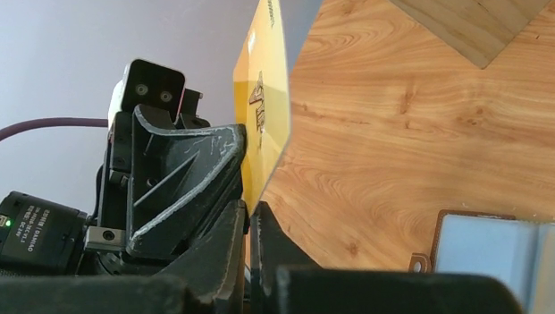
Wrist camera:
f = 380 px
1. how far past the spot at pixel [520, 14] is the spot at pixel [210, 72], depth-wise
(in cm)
The gap is 36.6 centimetres.
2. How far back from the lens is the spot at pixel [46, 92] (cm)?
Estimated at 59.9 centimetres.
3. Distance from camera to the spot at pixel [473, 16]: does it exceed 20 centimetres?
Yes
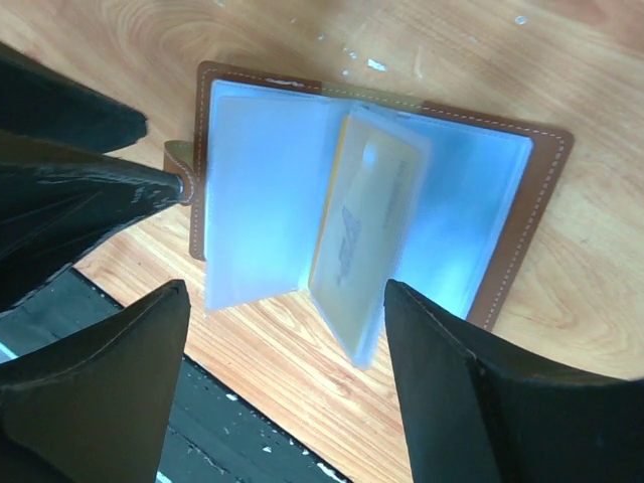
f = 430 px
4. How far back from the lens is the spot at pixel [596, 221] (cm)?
Estimated at 18.0 centimetres.
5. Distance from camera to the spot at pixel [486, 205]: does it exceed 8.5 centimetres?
Yes
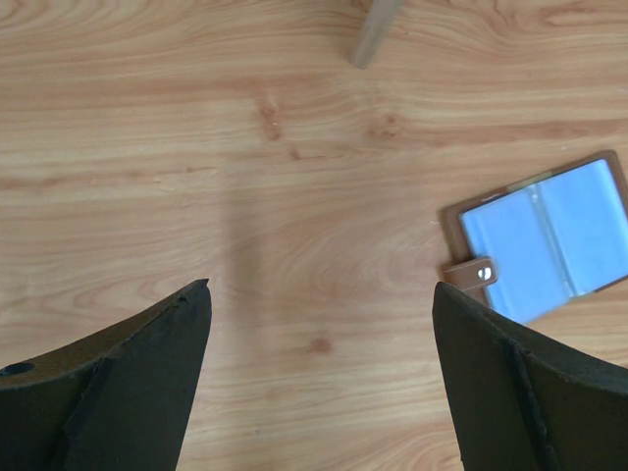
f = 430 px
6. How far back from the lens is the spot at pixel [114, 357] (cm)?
Estimated at 8.1 centimetres.
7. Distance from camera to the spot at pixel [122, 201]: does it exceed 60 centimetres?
No
